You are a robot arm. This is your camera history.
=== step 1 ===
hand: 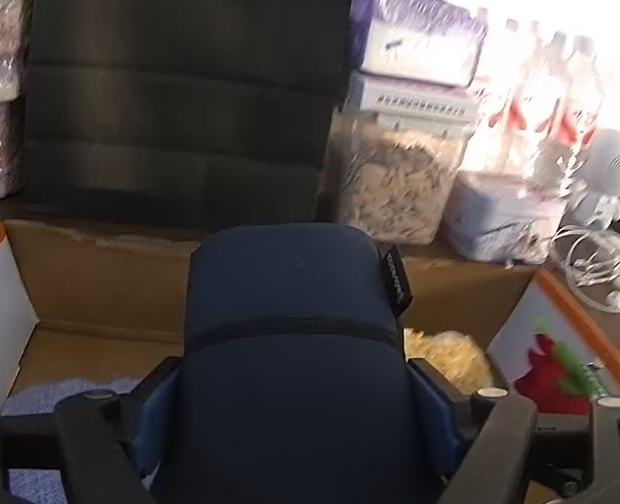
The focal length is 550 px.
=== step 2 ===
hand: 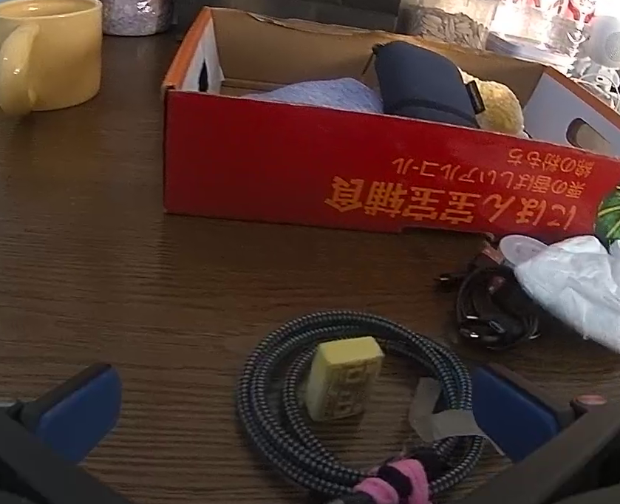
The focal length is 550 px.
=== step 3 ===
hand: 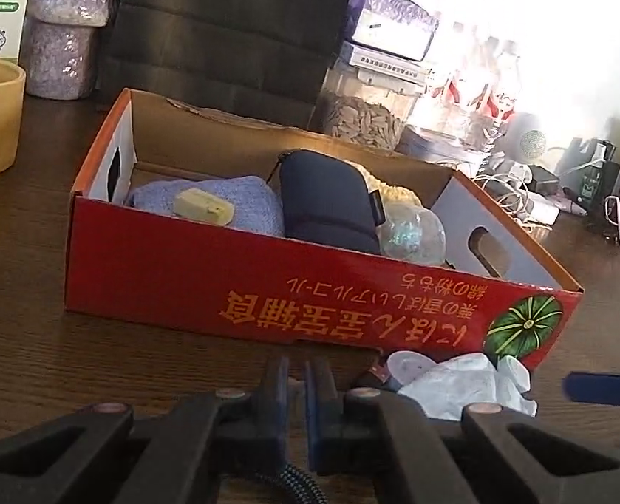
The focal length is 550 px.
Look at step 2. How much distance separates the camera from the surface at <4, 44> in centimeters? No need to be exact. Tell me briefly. Close to 32 cm.
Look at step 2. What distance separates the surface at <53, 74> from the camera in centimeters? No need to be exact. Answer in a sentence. That's 37 cm.
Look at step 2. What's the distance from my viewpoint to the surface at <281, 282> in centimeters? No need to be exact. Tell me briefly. Depth: 26 cm.
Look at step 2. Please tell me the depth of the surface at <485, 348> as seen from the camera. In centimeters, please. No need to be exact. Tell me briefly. Close to 24 cm.
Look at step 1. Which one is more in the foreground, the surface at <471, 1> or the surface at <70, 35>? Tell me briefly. the surface at <70, 35>
